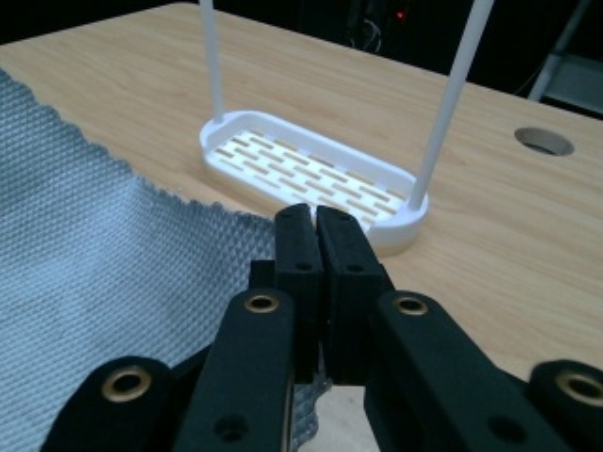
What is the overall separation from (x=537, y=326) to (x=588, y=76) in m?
1.49

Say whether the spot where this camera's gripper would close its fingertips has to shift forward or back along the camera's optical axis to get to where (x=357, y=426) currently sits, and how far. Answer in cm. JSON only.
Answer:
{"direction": "forward", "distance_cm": 6.2}

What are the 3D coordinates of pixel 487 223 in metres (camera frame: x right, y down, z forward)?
(0.125, -0.002, 0.283)

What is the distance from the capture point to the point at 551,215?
0.30 m

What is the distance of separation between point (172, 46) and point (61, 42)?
0.440ft

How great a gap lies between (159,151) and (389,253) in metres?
0.19

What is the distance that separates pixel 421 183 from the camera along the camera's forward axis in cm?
23.4

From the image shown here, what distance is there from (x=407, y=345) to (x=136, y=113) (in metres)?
0.36

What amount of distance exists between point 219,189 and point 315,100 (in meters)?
0.17

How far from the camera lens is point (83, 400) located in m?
0.05

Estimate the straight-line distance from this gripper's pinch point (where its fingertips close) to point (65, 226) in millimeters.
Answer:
136

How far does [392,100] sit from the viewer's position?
41.9 centimetres

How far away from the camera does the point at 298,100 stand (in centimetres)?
40.3

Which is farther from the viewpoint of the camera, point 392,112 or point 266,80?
point 266,80

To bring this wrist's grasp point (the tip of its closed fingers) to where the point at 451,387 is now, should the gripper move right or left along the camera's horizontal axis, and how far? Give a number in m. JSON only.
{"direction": "right", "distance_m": 0.017}

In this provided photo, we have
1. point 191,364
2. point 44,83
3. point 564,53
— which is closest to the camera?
point 191,364

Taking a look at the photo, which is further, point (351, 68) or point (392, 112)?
point (351, 68)

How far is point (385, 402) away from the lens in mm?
71

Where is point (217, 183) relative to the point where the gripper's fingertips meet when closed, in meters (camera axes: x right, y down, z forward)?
(-0.063, -0.037, 0.178)

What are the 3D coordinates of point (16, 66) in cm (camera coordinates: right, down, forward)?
(-30.6, -17.1, 41.8)

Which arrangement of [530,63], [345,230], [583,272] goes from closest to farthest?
1. [345,230]
2. [583,272]
3. [530,63]

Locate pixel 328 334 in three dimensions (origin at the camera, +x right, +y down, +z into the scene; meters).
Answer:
(0.005, 0.021, 0.080)

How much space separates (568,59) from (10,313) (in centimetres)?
165.5

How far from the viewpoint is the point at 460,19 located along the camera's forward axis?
1472 millimetres

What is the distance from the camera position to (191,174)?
297 mm

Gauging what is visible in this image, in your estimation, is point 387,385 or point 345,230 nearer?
point 387,385

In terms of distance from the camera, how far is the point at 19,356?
165 millimetres
